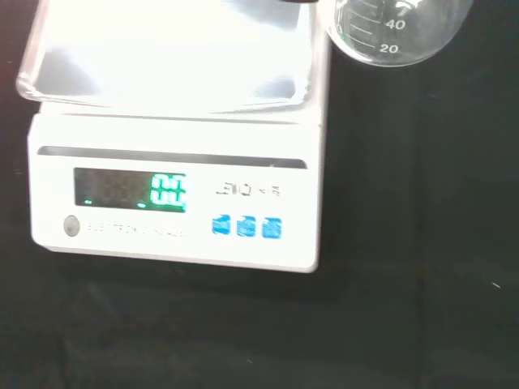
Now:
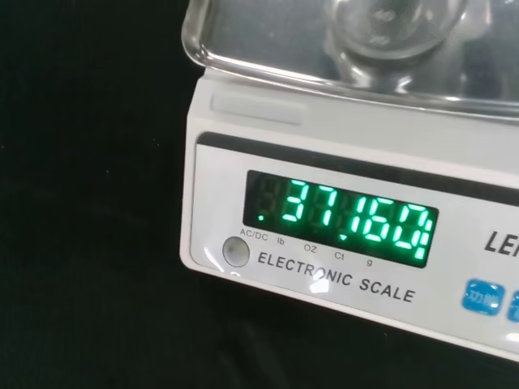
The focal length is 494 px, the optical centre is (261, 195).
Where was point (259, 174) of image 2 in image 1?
[82, 169]
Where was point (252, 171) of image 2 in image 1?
[77, 168]
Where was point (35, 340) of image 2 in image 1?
out of view
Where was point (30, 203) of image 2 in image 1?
out of view
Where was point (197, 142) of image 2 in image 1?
[38, 153]
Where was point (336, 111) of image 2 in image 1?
[125, 125]
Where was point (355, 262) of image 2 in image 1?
[147, 217]
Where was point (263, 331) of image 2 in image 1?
[97, 284]
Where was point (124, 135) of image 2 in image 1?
out of view
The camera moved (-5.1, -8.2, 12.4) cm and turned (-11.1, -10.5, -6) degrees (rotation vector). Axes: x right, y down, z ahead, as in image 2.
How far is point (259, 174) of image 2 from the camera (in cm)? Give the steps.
Match in image 1: (82, 169)
Lens distortion: small
Without the rotation = (82, 169) rotated by (11.1, 10.5, 6) degrees = (184, 60)
Disparity in y = 60 - 174 = -114 px
Pixels from centre = 60 - 195 = -135 px
Depth = (focal length * move down - pixels from centre * move ahead) / disparity = (494 * (-8.2) - (-135) * 12.4) / (-114) = (-4050.8 - (-1674)) / (-114) = -2376.8 / (-114) = 20.8 cm
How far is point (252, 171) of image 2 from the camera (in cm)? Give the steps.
Match in image 1: (77, 168)
Lens distortion: small
Without the rotation = (77, 168) rotated by (11.1, 10.5, 6) degrees = (179, 59)
Disparity in y = 59 - 171 = -112 px
Pixels from centre = 59 - 195 = -136 px
Depth = (focal length * move down - pixels from centre * move ahead) / disparity = (494 * (-8.2) - (-136) * 12.4) / (-112) = (-4050.8 - (-1686.4)) / (-112) = -2364.4 / (-112) = 21.1 cm
